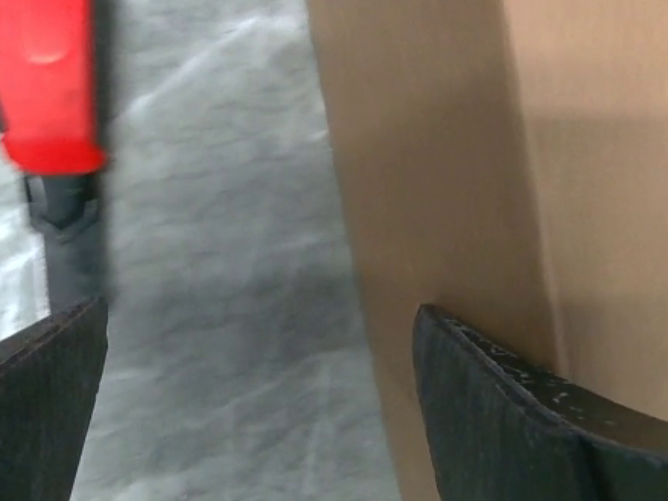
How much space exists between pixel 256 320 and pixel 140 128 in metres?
0.07

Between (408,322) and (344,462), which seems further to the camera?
(344,462)

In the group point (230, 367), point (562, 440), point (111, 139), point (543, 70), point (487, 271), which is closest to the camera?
point (562, 440)

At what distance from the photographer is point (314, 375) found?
20.4 centimetres

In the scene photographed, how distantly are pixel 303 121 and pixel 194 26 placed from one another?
0.04 metres

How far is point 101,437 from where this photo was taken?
18.4cm

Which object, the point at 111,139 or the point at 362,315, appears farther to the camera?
the point at 362,315

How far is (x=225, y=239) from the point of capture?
0.617ft

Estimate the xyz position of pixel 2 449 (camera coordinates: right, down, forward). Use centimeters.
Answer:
(-5.3, 3.2, 9.0)

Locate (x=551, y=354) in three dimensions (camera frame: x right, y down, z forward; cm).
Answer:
(4.5, 2.1, 12.7)

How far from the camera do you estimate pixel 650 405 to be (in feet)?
0.43

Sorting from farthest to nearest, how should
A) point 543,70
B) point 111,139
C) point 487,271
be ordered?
point 111,139 → point 487,271 → point 543,70

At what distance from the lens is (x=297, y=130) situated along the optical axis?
0.19 m

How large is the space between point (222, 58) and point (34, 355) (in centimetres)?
11.2

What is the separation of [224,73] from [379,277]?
8.0cm

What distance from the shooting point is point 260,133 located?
0.613 ft

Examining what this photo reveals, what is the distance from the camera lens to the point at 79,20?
0.485 ft

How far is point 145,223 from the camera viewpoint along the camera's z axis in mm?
179

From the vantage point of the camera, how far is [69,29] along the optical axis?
14.7cm

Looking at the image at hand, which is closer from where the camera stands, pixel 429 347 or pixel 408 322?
pixel 429 347

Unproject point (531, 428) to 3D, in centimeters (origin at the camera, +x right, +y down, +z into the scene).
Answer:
(2.6, 2.3, 8.0)

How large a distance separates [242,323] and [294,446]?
0.05 meters

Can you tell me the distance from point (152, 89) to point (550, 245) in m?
0.12
